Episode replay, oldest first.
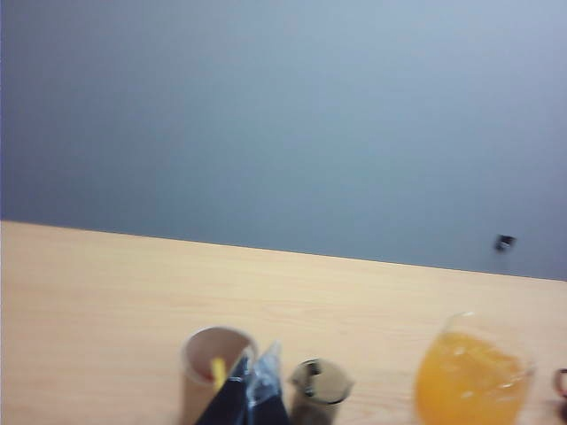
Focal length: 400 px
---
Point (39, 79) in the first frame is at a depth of ninety-eight centimetres.
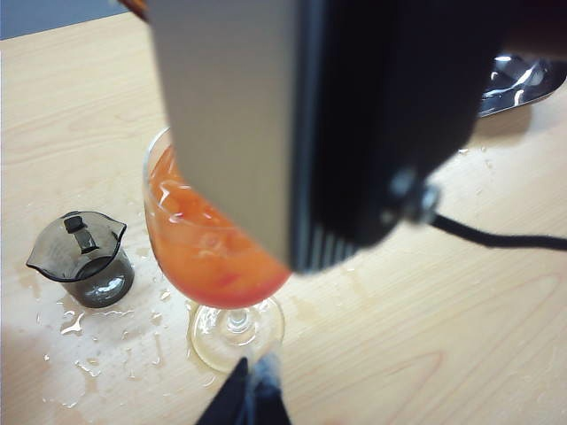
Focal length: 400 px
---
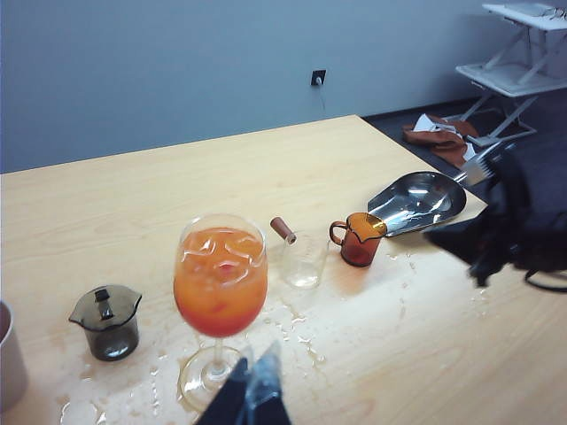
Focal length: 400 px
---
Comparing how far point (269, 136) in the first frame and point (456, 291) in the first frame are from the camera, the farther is point (269, 136) in the first frame.
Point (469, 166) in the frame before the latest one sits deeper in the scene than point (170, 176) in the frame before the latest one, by twenty-eight centimetres.
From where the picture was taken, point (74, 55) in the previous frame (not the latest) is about fifty centimetres away.
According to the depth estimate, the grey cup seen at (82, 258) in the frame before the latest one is thirty-four centimetres from the camera.
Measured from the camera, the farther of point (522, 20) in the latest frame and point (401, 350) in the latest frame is point (522, 20) in the latest frame.
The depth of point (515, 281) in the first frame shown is eighty-six centimetres.
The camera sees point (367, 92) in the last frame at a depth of two hundred sixty-five centimetres.
